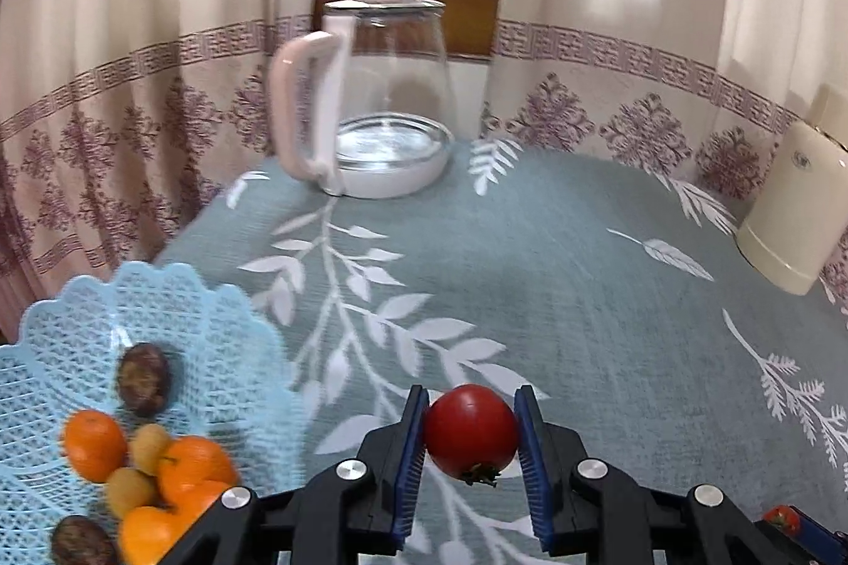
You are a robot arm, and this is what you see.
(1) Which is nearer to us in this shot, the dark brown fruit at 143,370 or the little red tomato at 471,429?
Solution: The little red tomato.
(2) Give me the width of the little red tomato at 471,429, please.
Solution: 0.029 metres.
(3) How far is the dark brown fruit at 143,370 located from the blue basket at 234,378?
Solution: 0.057 metres.
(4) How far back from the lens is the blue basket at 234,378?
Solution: 0.170 metres.
